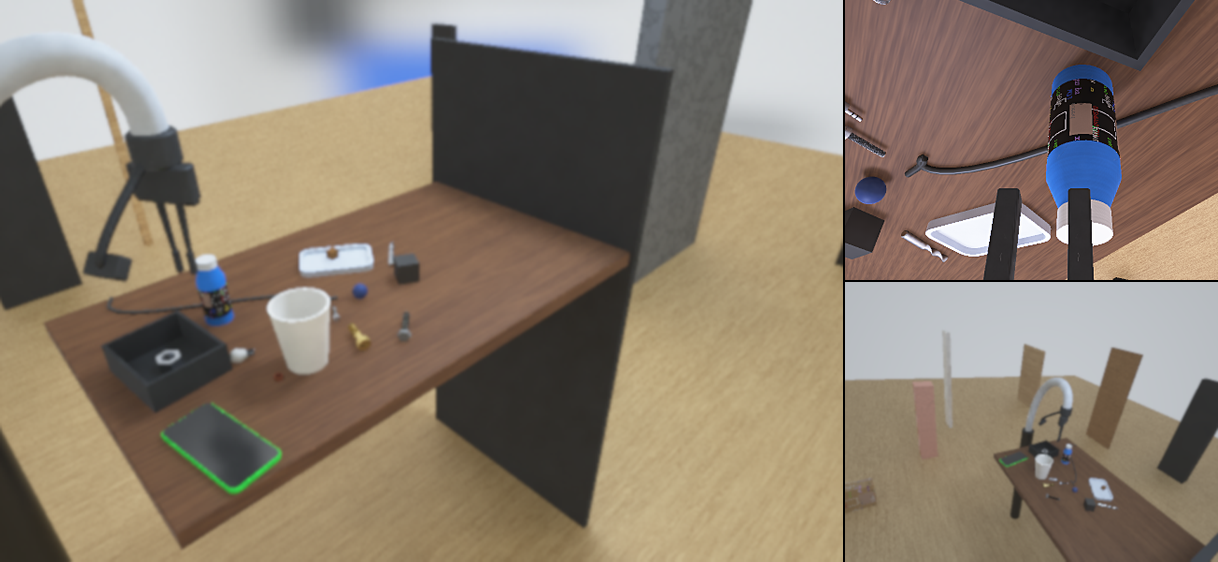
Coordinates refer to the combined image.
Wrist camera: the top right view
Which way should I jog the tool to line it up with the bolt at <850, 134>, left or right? The answer is left.
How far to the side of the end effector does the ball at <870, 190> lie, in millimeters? 185 mm left, roughly.
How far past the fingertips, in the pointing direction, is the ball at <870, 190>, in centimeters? About 10.8 cm.
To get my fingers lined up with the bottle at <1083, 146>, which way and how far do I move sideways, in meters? Approximately 0.016 m right.
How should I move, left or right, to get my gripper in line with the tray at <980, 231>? Left.
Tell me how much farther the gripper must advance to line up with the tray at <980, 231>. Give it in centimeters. Estimated 12.4 cm.
